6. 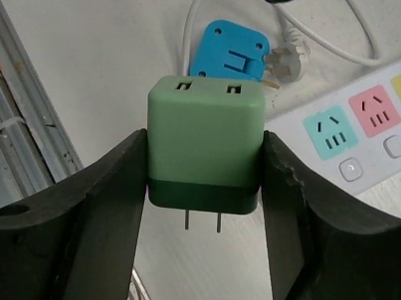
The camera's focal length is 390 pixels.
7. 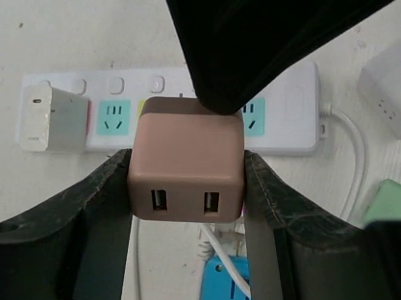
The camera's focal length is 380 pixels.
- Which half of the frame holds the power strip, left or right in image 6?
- Right
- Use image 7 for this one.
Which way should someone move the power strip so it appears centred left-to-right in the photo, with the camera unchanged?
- Left
